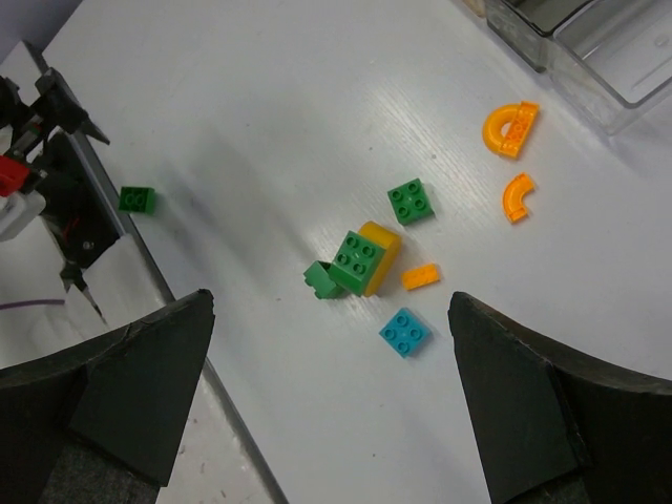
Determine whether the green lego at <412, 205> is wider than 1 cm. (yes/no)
Yes
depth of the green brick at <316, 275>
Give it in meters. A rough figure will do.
About 0.38 m
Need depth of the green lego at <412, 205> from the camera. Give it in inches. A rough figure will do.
About 14 in
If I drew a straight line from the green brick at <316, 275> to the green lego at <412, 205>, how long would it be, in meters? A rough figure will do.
About 0.11 m
